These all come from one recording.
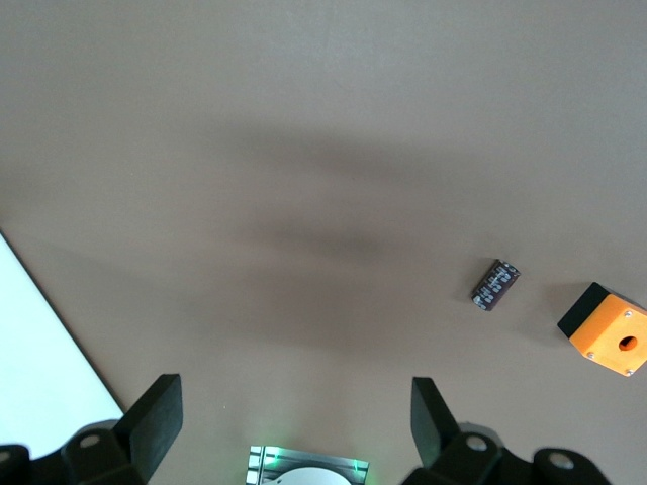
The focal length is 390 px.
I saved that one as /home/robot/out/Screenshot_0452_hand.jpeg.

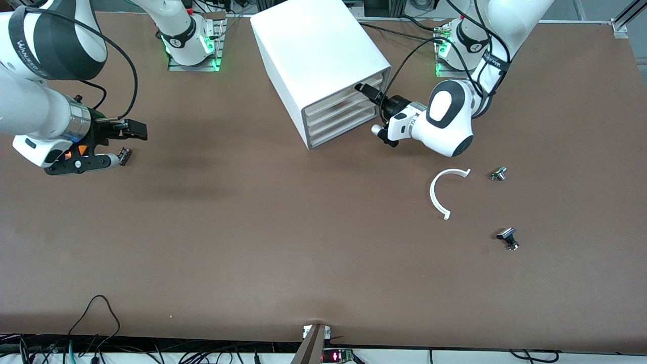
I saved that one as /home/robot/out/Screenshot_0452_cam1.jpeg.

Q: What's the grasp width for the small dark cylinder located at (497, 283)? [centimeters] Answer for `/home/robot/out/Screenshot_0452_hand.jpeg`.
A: 3.2 cm.
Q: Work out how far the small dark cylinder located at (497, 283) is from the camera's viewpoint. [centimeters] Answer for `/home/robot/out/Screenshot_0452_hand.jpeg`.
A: 47.6 cm.
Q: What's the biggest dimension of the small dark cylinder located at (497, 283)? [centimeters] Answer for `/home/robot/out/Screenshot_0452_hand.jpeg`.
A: 6.3 cm.
